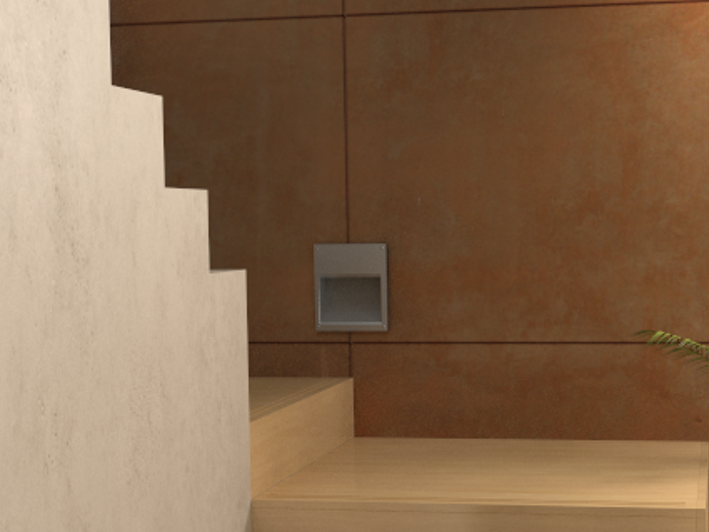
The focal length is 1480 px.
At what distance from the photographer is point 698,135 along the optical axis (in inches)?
164

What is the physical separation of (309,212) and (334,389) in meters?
0.57

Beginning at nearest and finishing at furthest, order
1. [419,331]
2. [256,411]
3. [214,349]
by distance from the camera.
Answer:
[214,349], [256,411], [419,331]

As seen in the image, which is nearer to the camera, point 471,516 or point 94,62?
point 94,62

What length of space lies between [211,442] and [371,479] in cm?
63

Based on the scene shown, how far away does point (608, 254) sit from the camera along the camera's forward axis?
4246 mm

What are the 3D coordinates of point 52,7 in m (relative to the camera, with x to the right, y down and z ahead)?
(-0.50, -0.43, 2.49)

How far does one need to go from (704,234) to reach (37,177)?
7.58 feet

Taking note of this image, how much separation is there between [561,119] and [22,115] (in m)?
2.20

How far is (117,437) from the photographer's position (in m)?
2.73

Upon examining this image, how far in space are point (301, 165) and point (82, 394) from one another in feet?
6.48

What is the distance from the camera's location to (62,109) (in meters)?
2.52

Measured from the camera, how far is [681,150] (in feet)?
13.7

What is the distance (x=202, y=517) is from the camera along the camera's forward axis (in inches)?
124

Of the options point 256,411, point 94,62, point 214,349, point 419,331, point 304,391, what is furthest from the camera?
point 419,331

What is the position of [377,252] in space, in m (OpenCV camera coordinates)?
(0.07, -0.04, 4.39)

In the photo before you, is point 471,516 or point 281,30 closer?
point 471,516

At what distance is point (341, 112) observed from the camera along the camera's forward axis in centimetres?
442

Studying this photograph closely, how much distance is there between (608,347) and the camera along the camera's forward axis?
425 cm

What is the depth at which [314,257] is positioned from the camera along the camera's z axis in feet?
14.6

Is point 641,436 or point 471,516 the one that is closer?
point 471,516

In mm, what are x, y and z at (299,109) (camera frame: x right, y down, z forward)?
(-162, -467, 4453)

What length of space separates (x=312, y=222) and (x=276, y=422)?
941 mm
